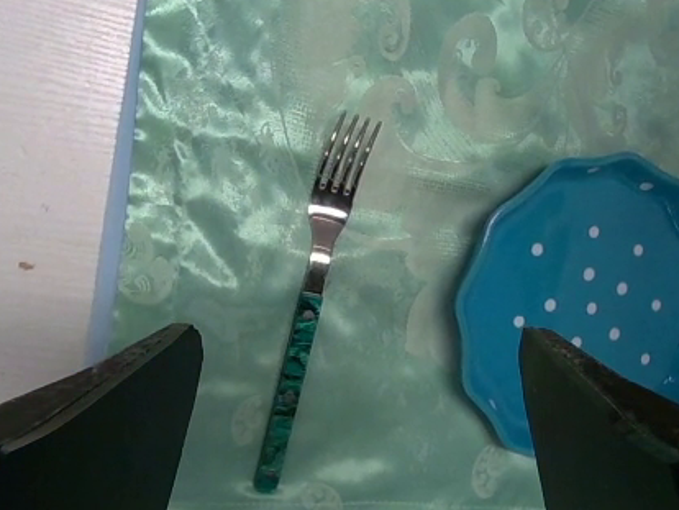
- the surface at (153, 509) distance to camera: 0.123 m.
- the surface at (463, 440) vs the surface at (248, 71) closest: The surface at (248, 71).
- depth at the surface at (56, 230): 0.325 m.
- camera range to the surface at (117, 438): 0.106 m.
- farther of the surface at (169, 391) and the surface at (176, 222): The surface at (176, 222).
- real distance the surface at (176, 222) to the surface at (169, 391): 0.213 m.
